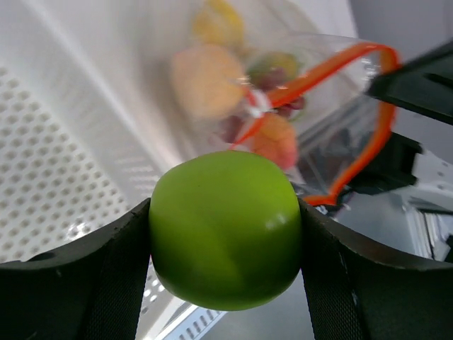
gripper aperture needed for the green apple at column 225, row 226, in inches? 2.5
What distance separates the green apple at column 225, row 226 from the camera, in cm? 10.0
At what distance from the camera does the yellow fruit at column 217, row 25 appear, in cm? 34.9
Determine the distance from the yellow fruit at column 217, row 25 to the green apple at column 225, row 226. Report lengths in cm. 32.1
